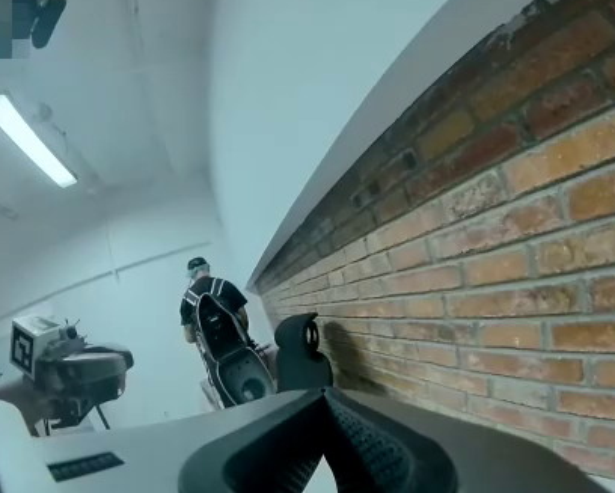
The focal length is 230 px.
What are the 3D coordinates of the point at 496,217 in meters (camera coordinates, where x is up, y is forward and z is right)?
(0.052, 0.280, 0.281)

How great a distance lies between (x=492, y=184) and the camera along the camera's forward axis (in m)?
0.277

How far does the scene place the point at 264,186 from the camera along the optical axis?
798 mm

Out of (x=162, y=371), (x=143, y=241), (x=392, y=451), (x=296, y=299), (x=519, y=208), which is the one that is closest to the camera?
(x=392, y=451)

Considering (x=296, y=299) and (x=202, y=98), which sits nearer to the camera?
(x=296, y=299)

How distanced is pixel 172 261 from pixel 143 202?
898 mm

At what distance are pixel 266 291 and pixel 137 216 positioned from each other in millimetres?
1984

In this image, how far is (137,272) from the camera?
237.8 cm

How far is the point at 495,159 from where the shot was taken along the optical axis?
265 millimetres

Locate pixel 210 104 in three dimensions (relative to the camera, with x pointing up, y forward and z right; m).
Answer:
(1.100, 1.589, -0.746)

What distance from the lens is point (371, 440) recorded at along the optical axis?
2.28 inches

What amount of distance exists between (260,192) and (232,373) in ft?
4.047

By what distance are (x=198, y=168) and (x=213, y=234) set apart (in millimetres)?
940

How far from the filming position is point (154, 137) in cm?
208.6

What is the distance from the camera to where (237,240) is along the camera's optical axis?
184.1 cm

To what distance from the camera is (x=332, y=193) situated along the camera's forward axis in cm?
68.7

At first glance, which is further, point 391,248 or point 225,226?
point 225,226

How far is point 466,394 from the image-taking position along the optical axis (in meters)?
0.357

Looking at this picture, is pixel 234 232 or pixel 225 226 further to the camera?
pixel 225 226

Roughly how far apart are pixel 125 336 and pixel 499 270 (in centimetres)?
315.3

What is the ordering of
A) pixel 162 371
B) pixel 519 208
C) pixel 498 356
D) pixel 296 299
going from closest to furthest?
1. pixel 519 208
2. pixel 498 356
3. pixel 296 299
4. pixel 162 371

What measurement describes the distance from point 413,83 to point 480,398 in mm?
579

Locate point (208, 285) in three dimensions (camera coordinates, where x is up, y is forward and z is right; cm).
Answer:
(-27.7, 160.6, -73.5)
